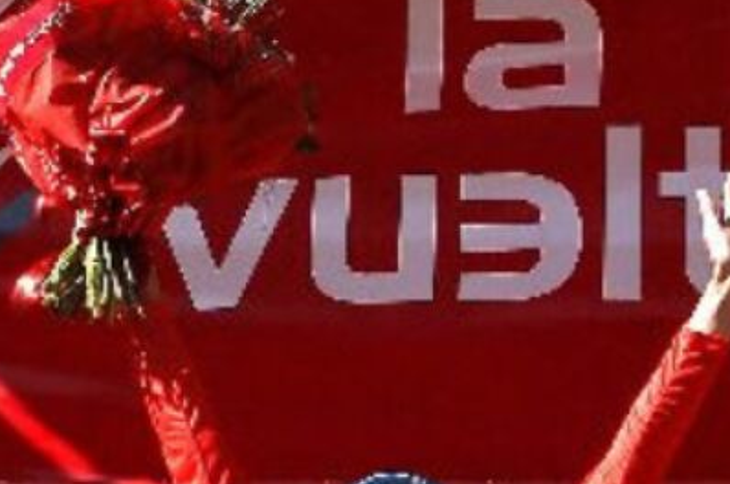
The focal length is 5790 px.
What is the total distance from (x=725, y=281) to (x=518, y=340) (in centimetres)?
278

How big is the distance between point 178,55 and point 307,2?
2637 mm

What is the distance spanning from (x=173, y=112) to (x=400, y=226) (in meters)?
2.55

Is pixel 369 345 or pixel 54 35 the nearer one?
pixel 54 35

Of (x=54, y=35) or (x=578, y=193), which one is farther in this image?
(x=578, y=193)

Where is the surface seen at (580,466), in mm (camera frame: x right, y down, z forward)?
(309, 322, 8298)

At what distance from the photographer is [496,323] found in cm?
845

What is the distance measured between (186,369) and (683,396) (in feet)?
1.66

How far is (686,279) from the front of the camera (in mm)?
8392

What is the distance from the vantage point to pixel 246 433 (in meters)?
8.44

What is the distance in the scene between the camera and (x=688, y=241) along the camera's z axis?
842 cm

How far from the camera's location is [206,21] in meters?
6.24

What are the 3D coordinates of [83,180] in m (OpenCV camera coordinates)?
(-0.29, -0.06, 5.97)

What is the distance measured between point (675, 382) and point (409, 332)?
2934 mm

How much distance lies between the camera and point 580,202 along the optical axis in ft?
27.9

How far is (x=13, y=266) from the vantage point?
8701mm

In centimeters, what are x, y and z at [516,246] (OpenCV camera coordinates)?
(22, 1, 851)

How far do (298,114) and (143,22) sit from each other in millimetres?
197

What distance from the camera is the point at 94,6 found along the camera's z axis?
6155mm

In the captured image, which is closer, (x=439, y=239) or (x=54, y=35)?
(x=54, y=35)

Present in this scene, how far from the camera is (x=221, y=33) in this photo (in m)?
6.21
